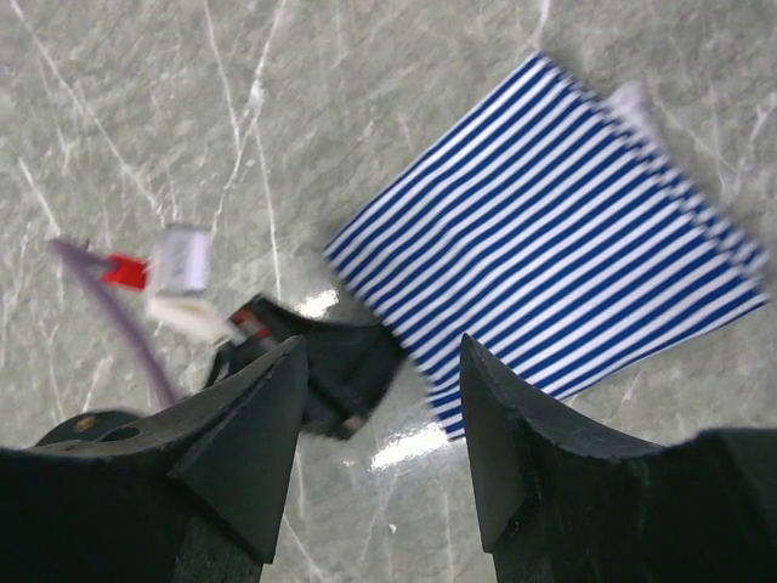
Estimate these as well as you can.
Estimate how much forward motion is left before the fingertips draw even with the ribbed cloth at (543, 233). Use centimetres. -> About 14.4 cm.
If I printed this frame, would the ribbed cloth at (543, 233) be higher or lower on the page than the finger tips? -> Higher.
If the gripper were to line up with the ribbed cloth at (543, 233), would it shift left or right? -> Right.
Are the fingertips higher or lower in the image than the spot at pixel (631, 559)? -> Higher.
